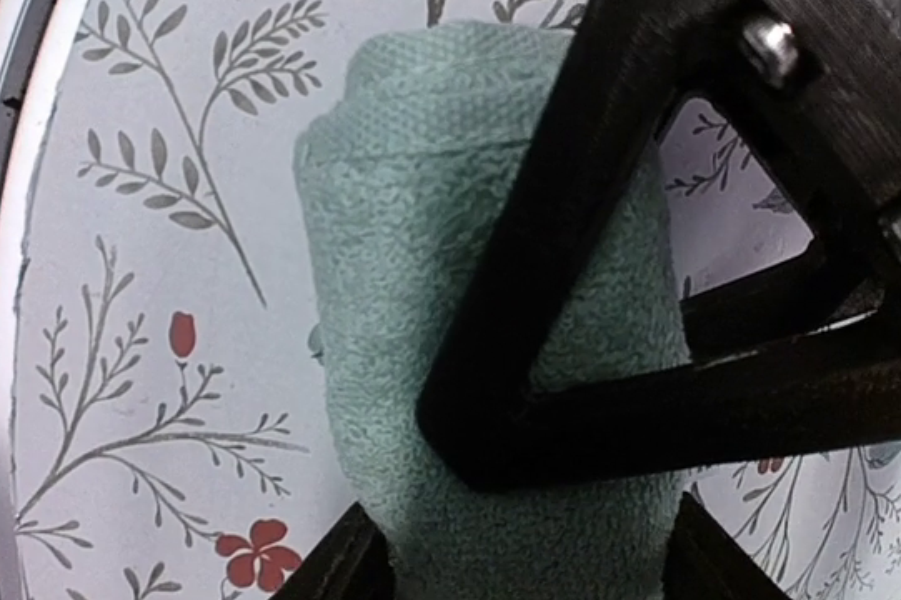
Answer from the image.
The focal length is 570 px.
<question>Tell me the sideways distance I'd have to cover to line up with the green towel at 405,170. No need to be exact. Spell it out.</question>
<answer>Left fourteen millimetres.</answer>
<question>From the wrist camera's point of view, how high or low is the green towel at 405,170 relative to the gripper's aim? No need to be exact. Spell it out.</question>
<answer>Up sixty-six millimetres.</answer>
